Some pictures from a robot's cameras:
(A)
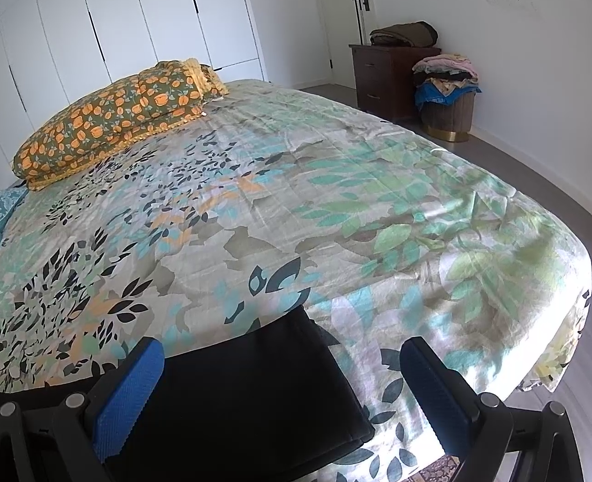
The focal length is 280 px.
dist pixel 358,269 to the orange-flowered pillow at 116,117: 101.8 cm
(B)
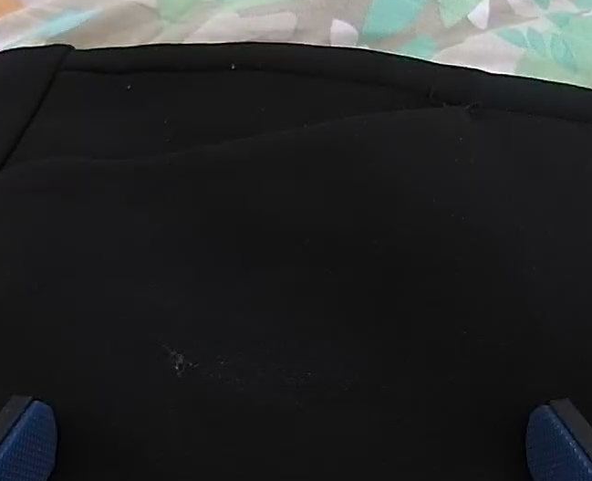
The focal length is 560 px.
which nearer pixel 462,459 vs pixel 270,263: pixel 462,459
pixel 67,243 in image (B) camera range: 12.8 cm
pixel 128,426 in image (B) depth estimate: 10.4 cm
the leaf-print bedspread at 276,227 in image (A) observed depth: 40.3 cm
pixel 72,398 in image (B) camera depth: 10.8 cm
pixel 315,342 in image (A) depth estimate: 23.6 cm
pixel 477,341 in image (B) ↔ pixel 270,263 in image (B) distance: 4.7 cm
